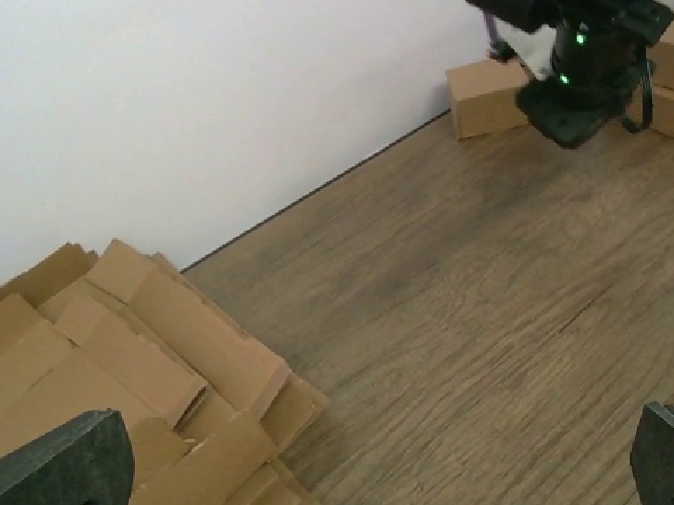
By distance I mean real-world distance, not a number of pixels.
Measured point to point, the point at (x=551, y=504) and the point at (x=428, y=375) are 14.2 cm apart.
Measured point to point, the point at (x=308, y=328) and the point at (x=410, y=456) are 18.2 cm apart.
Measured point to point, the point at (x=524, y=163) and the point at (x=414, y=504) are 44.3 cm apart.
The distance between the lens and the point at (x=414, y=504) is 38.5 cm.
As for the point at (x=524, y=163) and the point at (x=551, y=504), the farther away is the point at (x=524, y=163).
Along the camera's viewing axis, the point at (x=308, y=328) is 55.6 cm out.
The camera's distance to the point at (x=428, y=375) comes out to 46.7 cm.
